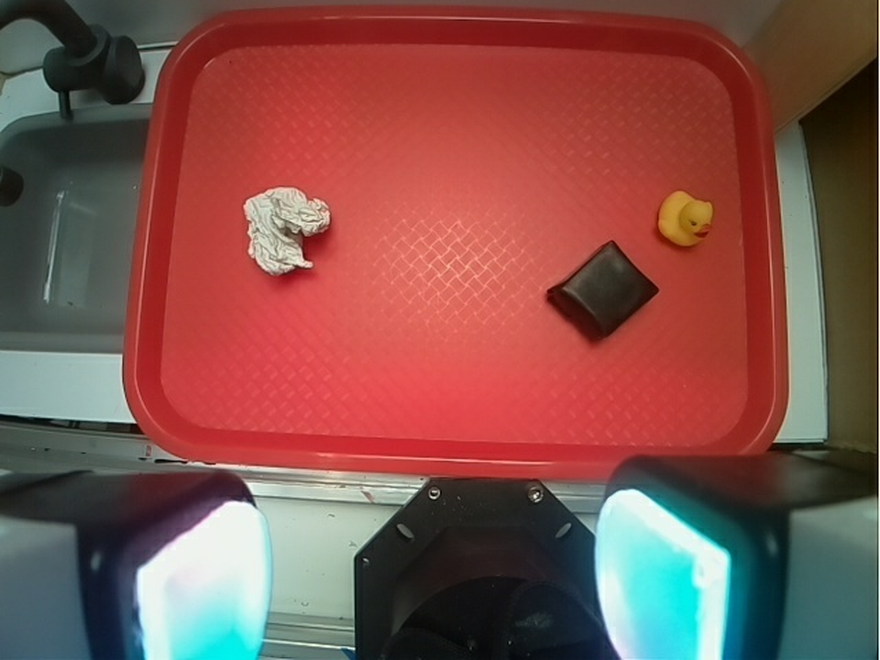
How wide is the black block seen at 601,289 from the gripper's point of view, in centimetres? Measured across, the black block seen at 601,289 comes to 5.1 cm.
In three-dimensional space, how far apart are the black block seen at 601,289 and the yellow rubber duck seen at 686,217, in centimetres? The Euclidean distance from the black block seen at 601,289 to the yellow rubber duck seen at 686,217 measures 7.3 cm.
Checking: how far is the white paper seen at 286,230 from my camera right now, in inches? From where the picture was taken, the white paper seen at 286,230 is about 10.9 in away.
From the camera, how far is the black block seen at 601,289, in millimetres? The black block seen at 601,289 has a depth from the camera of 273 mm.
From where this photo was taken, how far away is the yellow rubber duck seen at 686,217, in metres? The range from the camera to the yellow rubber duck seen at 686,217 is 0.276 m.
